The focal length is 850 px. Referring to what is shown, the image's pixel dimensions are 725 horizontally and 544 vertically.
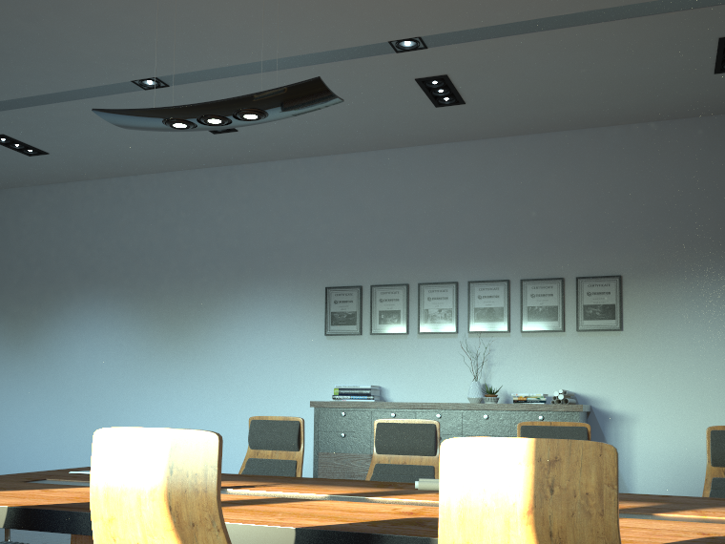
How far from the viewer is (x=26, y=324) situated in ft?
31.6

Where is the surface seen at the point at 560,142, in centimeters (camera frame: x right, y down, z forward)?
(179, -117, 788)

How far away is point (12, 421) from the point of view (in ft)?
31.1

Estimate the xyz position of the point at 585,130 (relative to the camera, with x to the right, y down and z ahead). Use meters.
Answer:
(2.00, -1.27, 7.82)

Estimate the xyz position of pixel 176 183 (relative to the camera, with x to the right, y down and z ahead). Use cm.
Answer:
(-203, -96, 921)

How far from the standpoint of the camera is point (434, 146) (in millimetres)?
8277

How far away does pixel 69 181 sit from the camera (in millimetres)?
9690

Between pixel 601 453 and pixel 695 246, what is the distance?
6.02 metres

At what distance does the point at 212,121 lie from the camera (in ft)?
13.3

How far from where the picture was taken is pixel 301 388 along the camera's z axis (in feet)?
27.4

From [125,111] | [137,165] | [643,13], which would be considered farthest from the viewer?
[137,165]

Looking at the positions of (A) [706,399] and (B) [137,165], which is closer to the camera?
(A) [706,399]

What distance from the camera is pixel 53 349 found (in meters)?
9.44

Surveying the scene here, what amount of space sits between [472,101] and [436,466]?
3510mm

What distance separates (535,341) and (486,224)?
3.87 ft

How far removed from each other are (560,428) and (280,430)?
1644 mm

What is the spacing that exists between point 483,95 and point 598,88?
894 mm

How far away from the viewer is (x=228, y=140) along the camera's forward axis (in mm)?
8188

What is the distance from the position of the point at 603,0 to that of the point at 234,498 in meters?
3.86

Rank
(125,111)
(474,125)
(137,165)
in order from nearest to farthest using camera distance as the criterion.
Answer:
(125,111)
(474,125)
(137,165)

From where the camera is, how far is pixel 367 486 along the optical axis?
13.5 feet

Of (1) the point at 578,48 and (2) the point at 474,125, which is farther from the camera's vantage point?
(2) the point at 474,125

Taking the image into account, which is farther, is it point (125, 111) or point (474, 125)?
point (474, 125)
